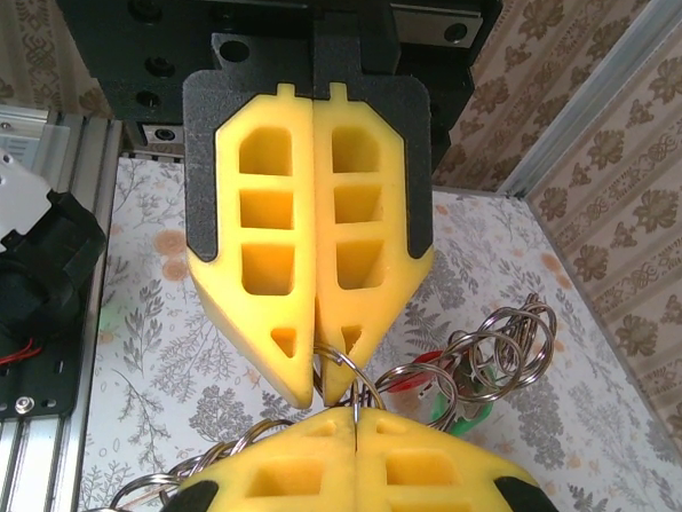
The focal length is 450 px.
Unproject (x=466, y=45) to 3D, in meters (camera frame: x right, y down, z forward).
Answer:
(0.035, -0.059, 0.125)

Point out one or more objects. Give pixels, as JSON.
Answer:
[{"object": "red tag", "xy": [420, 379]}, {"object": "keyring", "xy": [353, 361]}, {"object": "green tag", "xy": [467, 416]}]

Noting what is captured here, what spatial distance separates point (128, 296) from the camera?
0.48 m

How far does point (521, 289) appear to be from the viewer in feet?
2.28

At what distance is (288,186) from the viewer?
9.1 centimetres

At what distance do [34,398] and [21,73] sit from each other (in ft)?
1.34

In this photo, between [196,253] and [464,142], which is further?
[464,142]

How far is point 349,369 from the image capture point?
0.307 feet

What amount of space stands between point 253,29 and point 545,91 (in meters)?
0.78

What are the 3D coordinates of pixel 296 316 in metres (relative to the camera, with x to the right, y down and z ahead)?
(-0.009, 0.012, 0.089)

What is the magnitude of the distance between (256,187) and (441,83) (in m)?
0.07

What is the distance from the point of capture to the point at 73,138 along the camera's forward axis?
1.919 feet

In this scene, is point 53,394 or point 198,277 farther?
point 53,394

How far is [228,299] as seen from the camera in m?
0.09

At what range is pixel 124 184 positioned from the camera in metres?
0.57

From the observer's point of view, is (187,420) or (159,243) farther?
(159,243)

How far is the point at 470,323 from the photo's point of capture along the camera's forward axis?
2.021ft

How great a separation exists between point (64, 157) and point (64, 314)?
0.27m
